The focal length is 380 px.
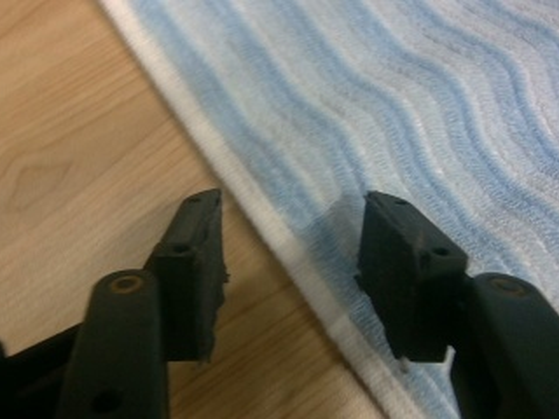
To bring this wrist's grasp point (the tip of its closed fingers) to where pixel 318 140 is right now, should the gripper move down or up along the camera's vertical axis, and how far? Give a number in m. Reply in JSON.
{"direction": "up", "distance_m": 0.029}

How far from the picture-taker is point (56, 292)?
0.103 meters

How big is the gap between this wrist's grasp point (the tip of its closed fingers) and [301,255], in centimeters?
0.8

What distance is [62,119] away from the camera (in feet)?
0.371

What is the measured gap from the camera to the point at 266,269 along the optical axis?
11.3cm

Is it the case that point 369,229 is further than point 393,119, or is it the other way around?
point 393,119

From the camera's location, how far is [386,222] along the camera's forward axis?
0.085 metres

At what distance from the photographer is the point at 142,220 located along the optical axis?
0.361ft

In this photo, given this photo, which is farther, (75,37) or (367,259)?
(75,37)

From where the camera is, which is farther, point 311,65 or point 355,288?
point 311,65

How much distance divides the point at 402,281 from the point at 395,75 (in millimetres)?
85

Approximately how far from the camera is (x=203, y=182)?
115 mm

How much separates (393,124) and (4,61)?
128 millimetres

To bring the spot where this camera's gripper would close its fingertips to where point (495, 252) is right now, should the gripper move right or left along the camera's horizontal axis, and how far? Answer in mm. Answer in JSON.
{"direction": "right", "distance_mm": 54}

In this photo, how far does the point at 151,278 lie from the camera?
7.0 cm

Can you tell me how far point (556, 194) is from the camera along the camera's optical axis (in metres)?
0.116

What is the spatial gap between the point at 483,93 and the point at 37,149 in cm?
14.8

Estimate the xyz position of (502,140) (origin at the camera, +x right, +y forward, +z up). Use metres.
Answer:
(0.066, 0.116, 0.021)

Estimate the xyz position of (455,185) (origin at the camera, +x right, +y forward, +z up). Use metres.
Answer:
(0.050, 0.111, 0.007)

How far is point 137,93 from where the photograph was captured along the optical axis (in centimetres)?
11.8

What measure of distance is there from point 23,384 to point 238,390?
59 mm

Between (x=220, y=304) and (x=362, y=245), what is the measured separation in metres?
0.043

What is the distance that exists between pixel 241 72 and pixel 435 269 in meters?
0.090

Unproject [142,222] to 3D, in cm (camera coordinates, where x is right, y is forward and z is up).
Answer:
(-4.1, 11.0, -0.4)

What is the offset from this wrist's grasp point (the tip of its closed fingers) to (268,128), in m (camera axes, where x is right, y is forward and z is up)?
(-0.008, 0.010, 0.033)
